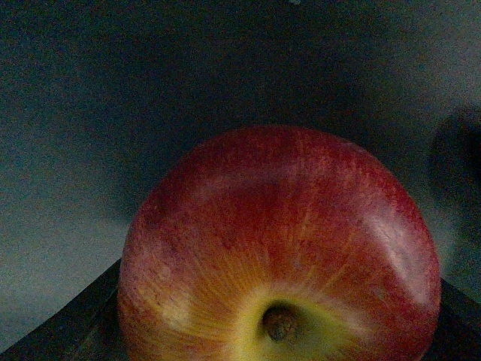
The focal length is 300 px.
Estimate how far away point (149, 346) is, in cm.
6.1
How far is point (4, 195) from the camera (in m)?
0.115
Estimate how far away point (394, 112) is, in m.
0.119
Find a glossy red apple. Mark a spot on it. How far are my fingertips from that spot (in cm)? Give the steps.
Where the fingertips would meet: at (264, 251), depth ≈ 10.0 cm
Glossy red apple: at (279, 247), depth ≈ 5.6 cm
Forward = object depth - fingertip depth = 5.6 - 10.0 = -4.4 cm
Right of the fingertips ≈ -0.1 cm
Down from the fingertips ≈ -1.1 cm
Total distance = √(forward² + right² + down²) = √((-4.4)² + (-0.1)² + (-1.1)²) = 4.5 cm
